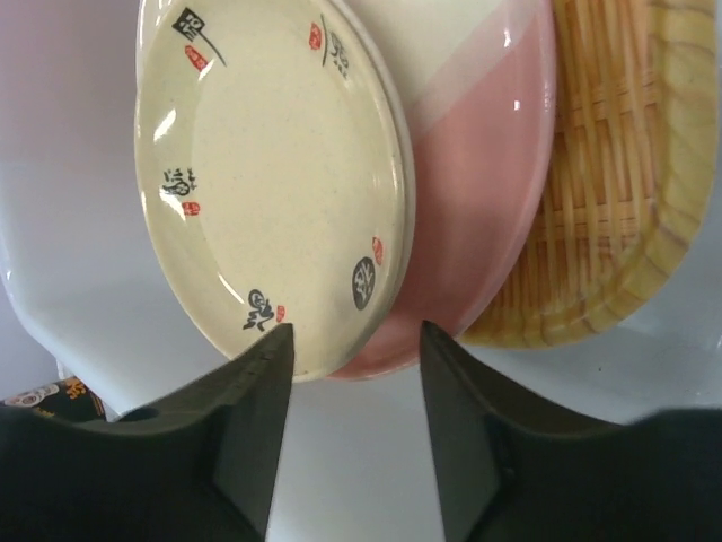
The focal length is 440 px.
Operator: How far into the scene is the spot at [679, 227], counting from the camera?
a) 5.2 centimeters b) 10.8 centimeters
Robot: b
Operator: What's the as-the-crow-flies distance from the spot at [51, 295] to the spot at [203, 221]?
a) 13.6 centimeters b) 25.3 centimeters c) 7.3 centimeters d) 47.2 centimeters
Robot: a
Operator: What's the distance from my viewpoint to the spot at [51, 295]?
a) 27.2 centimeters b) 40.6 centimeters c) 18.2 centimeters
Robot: a
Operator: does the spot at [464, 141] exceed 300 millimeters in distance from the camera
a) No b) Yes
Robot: a
